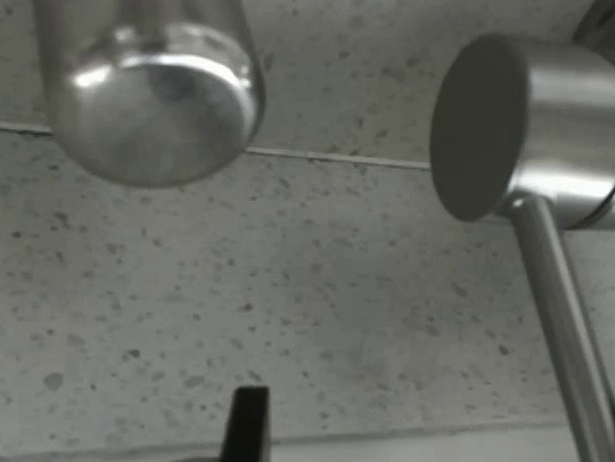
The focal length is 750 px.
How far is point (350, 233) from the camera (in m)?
0.246
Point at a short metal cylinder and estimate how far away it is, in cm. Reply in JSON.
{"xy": [152, 96], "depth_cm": 14.3}
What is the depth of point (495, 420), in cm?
22.2
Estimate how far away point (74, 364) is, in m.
0.187
